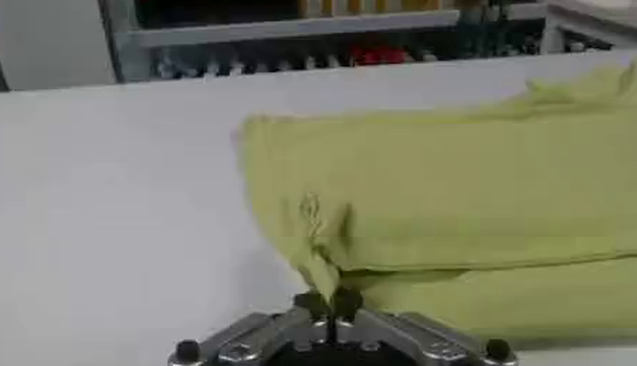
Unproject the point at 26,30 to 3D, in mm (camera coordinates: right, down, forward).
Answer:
(-1109, -578, 1721)

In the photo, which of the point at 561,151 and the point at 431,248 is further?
the point at 561,151

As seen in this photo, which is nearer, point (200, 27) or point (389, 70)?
point (389, 70)

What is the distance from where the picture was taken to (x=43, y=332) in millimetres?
229

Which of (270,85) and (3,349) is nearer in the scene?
(3,349)

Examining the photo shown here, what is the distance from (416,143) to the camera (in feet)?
1.23

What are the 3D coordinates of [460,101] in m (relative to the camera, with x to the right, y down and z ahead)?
(0.145, -0.084, 0.486)

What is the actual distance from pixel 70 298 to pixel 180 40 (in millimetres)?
1108

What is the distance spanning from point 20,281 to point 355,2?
1187mm

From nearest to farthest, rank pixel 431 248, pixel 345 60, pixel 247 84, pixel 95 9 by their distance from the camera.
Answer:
1. pixel 431 248
2. pixel 247 84
3. pixel 345 60
4. pixel 95 9

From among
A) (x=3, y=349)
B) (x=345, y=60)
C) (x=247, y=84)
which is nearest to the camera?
(x=3, y=349)

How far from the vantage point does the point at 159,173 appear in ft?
1.22

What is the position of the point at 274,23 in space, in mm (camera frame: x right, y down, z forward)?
(-118, -424, 1242)

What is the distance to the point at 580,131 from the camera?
38.9 centimetres

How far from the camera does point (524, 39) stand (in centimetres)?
144.9

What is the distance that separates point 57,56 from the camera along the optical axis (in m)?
1.78

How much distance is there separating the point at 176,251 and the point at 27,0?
1849mm

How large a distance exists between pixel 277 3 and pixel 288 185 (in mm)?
1071

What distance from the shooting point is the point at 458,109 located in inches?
17.44

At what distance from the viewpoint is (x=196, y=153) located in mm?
401

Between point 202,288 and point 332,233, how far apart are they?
0.08 m

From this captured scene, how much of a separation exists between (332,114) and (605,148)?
232 millimetres

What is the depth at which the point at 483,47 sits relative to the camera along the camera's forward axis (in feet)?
4.17
